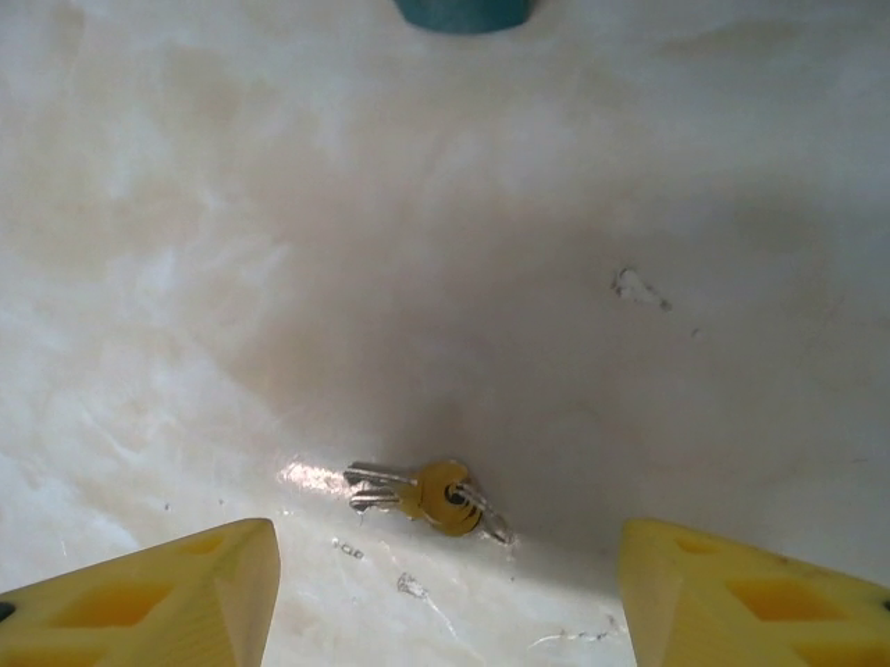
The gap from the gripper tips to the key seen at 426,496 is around 2.6 cm.
